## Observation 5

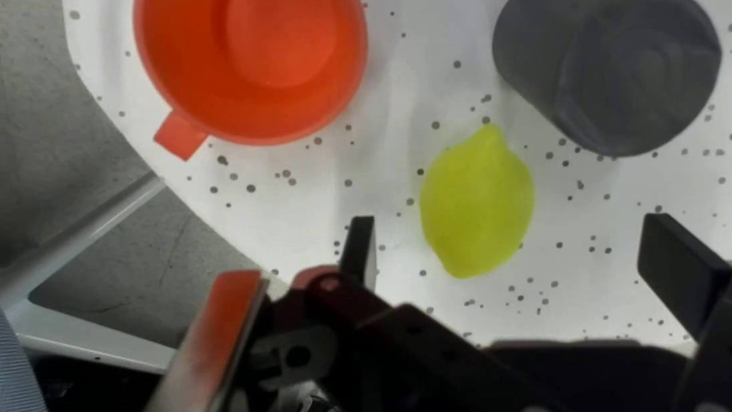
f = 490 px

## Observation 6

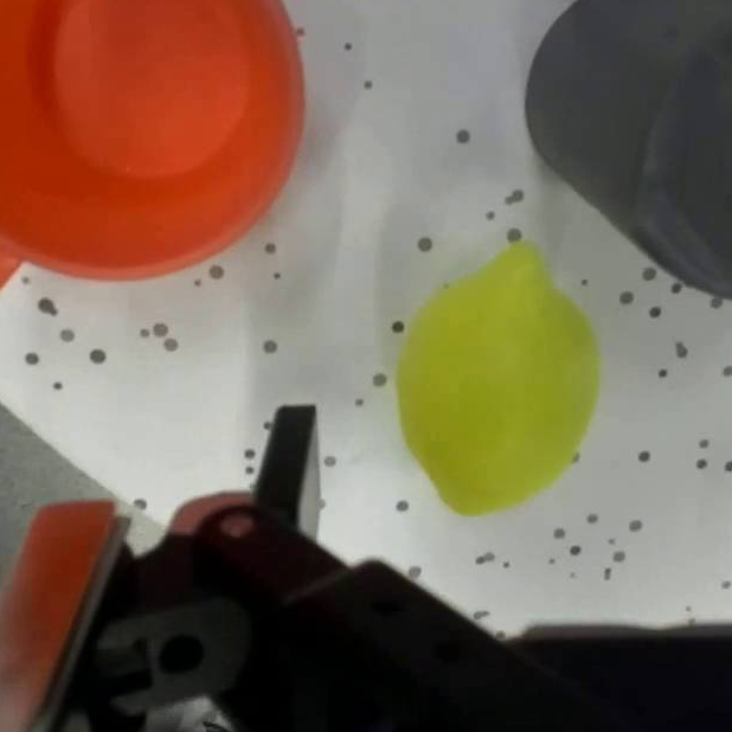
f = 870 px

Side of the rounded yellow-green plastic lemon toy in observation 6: right.
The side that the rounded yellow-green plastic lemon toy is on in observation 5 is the right.
